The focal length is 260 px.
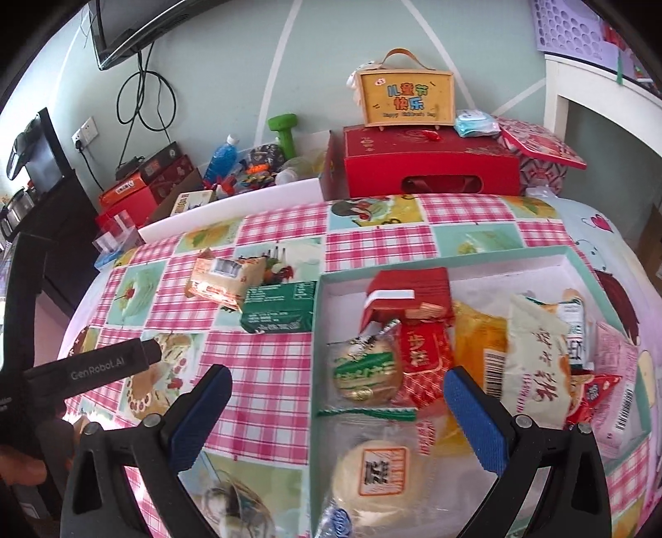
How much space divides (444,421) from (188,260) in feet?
1.193

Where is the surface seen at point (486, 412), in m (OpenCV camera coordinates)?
(0.052, 0.042, 0.070)

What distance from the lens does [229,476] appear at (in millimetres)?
152

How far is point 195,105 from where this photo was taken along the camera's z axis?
1.533 ft

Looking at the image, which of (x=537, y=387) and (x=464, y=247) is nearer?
(x=537, y=387)

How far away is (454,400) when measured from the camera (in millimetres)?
93

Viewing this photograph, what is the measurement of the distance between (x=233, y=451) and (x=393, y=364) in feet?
0.487

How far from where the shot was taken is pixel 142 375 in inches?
8.87

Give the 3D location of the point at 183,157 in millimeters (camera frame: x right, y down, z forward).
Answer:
(-443, -392, 571)

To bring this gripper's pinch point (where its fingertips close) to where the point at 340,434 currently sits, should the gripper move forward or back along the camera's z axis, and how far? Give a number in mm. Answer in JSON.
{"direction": "forward", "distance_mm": 20}

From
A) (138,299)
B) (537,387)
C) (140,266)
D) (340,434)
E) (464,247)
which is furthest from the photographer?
(140,266)

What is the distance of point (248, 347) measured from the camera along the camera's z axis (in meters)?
0.233

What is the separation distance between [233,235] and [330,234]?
0.468ft

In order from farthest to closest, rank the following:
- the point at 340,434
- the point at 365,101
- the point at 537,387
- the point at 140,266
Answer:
the point at 365,101 → the point at 140,266 → the point at 340,434 → the point at 537,387

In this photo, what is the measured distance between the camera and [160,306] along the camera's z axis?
0.957 feet

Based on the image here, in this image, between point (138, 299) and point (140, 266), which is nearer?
point (138, 299)

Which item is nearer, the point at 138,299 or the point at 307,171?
the point at 138,299

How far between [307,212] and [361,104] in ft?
0.984

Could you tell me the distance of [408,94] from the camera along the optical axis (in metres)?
0.390

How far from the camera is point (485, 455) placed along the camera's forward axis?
6.2 centimetres

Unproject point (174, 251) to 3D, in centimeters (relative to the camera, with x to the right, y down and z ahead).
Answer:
(-25.5, -6.4, 34.2)

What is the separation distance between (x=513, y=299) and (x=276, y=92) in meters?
0.649

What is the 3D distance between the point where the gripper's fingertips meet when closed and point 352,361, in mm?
52

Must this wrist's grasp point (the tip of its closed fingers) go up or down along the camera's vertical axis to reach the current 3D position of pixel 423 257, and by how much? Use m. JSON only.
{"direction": "up", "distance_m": 0.074}

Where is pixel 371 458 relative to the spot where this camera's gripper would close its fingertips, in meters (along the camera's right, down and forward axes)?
(0.018, 0.053, -0.014)

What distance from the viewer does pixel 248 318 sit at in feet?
0.728

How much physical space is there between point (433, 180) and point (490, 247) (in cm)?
19.2
